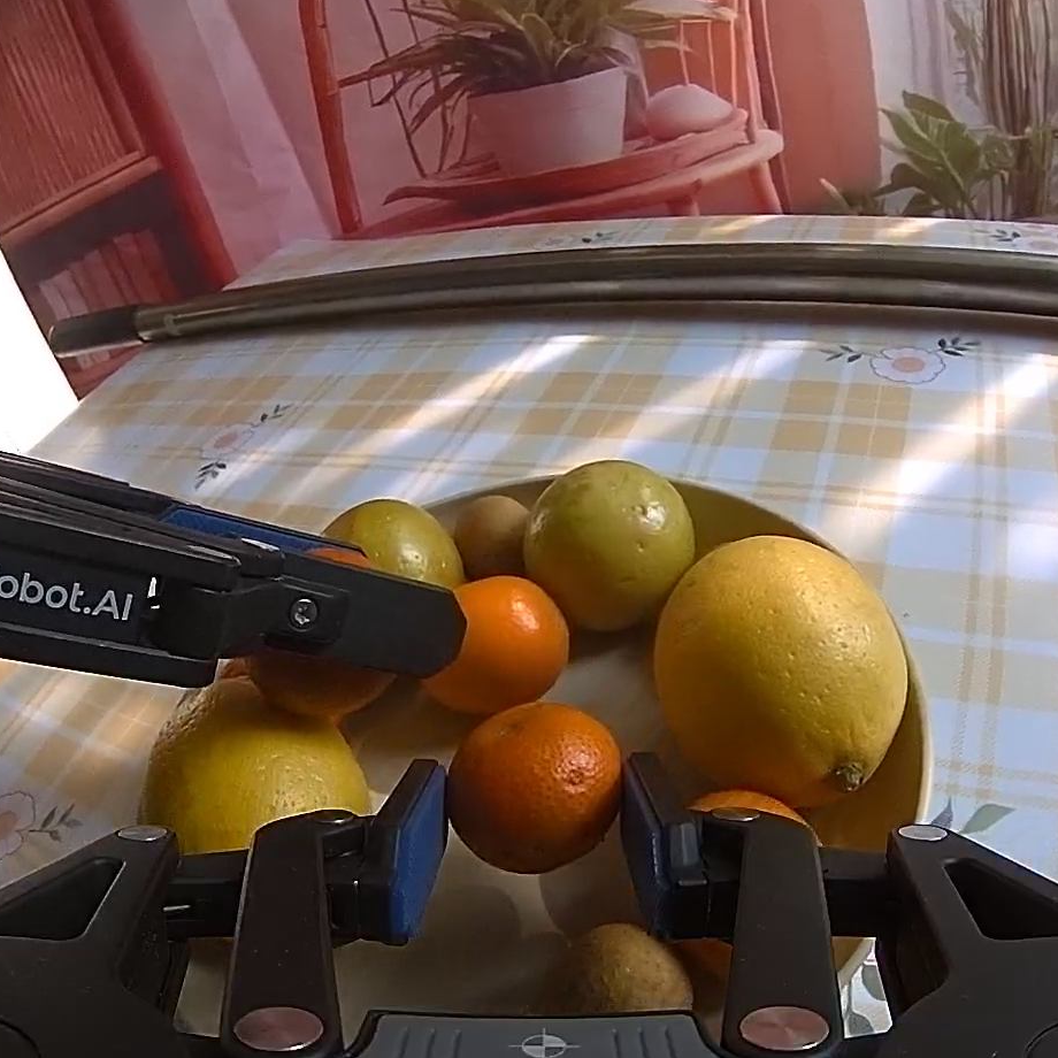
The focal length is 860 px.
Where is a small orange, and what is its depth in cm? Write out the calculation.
Pixel: (537, 776)
Opposite edges: (533, 703), (533, 873)
Size in the image = 873 - 703 = 170 px
True size ≈ 2.8 cm
Distance from the camera = focal length * true size / size in the image = 860 * 2.8 / 170 = 14.2 cm
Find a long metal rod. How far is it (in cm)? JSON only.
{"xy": [645, 278], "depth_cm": 39.7}
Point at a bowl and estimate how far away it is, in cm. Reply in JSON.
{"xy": [492, 932], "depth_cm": 18.6}
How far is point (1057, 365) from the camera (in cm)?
29.8
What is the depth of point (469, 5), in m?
0.608
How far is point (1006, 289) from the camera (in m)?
0.318
